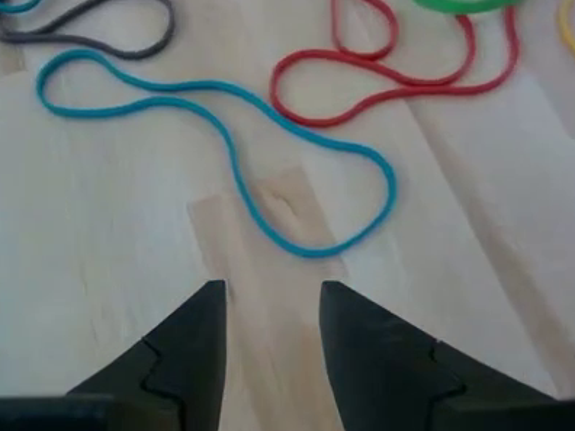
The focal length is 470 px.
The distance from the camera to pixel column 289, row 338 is 150mm.
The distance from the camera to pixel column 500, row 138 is 172mm.
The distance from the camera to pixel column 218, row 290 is 98mm.
